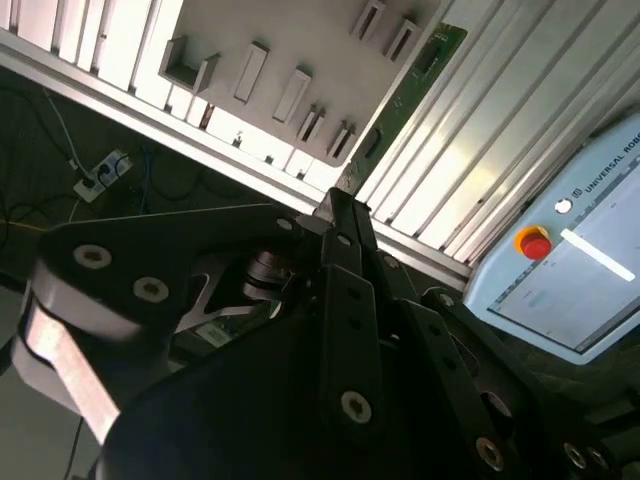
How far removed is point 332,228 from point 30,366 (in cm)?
8.6

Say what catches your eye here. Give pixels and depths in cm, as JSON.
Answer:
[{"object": "ribbed aluminium table", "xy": [520, 120], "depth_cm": 41.0}]

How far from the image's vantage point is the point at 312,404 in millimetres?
70

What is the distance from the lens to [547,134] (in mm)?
417

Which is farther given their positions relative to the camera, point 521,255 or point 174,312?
point 521,255

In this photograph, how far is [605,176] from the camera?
40.3 cm

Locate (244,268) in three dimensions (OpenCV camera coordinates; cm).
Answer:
(-2.1, 0.9, 11.0)

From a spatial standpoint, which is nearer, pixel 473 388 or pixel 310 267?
pixel 473 388

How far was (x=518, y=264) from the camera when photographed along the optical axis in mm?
463

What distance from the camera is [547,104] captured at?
401 mm

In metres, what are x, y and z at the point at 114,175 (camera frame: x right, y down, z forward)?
(-0.704, -0.212, 1.358)

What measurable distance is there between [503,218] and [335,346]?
45.2 centimetres

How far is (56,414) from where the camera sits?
1.443 metres

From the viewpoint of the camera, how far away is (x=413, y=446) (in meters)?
0.072

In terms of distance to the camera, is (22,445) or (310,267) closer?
(310,267)

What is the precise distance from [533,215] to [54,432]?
170.4 centimetres

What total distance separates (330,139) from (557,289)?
334 mm

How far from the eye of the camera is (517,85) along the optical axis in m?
0.393
